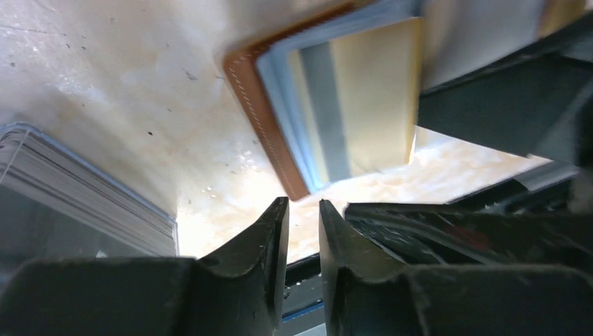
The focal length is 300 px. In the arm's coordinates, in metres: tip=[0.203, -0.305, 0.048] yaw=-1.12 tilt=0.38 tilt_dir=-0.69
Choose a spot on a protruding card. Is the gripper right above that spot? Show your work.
Protruding card: at (370, 98)
Spot straight below the gripper: (282, 166)
Gap right in the picture ≈ 0.042 m
Gap up in the picture ≈ 0.042 m
Picture right, in the arm's axes = (cos(yaw), sin(yaw)) = (cos(-1.12), sin(-1.12)) = (0.436, -0.900)
Picture up, in the arm's axes = (-sin(yaw), cos(yaw)) = (0.900, 0.436)
Move = gap right × picture right + gap up × picture up = 0.042 × (0.436, -0.900) + 0.042 × (0.900, 0.436) = (0.056, -0.019) m
Goal = tip + move = (0.203, -0.305) + (0.056, -0.019) = (0.259, -0.324) m
Length of the move = √(0.056² + (-0.019)²) = 0.059 m
Lined up (within 0.02 m)? 0.059 ≥ 0.02, so no
